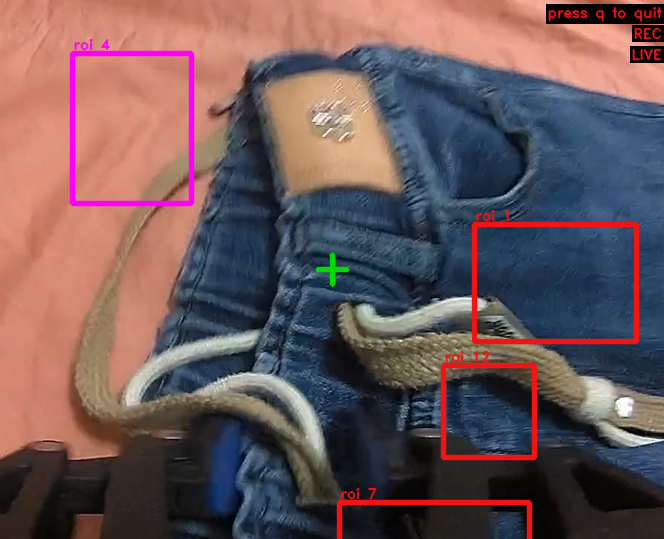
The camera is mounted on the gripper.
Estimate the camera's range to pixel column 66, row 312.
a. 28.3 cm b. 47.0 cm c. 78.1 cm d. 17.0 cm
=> d.
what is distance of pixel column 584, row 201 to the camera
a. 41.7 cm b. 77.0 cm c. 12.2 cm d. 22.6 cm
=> d.
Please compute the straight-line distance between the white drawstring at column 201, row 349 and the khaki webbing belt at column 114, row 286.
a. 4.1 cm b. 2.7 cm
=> a.
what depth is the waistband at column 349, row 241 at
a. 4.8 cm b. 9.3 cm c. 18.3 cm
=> c.
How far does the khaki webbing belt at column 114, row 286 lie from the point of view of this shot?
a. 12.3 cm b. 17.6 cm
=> b.
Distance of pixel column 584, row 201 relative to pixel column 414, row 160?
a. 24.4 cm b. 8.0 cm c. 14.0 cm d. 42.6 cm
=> b.
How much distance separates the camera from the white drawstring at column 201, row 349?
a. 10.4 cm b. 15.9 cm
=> b.
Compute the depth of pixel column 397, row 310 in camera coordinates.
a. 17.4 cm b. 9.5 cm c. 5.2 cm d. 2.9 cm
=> a.
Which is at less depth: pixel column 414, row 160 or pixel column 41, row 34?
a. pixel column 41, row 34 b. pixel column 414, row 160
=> b.
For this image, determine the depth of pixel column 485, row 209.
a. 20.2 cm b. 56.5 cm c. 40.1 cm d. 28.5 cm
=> a.
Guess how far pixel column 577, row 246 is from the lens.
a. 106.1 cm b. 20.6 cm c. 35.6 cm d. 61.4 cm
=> b.
